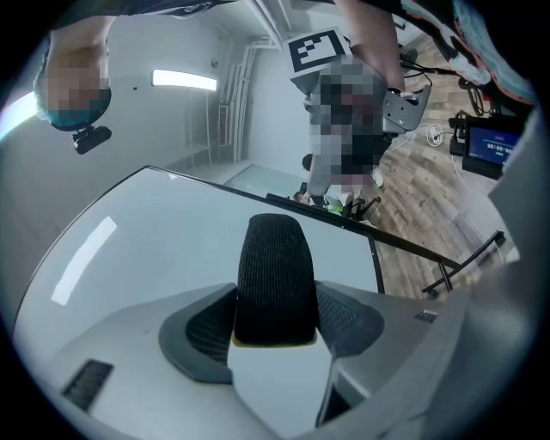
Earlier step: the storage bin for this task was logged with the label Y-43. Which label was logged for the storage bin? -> The storage bin was logged with the label Y-43.
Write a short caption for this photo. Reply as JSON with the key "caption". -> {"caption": "Fisheye view from a gripper over a glossy white table in a bright workroom"}
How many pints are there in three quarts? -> There are six pints in three quarts.
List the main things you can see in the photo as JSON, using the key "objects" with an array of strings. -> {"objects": ["white table with a dark edge", "black ribbed pad", "black-and-white square marker", "person's arm", "ceiling light", "wood-look floor", "screen", "white cables"]}
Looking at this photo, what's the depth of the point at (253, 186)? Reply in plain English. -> The point at (253, 186) has a depth from the camera of 95.7 inches.
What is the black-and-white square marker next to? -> The square marker is next to a pixelated area by a person's bare arm.
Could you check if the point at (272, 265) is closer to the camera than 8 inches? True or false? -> True.
